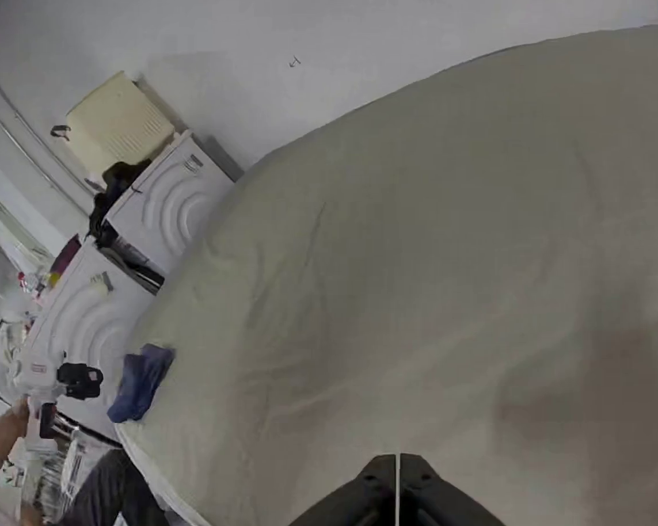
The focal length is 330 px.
Q: Which is farther out, point 151,122 or point 582,353?
A: point 151,122
Q: Which is farther out, point 240,409 or point 322,381?
A: point 240,409
Q: Which is farther out, point 148,297 or point 518,217?
A: point 148,297
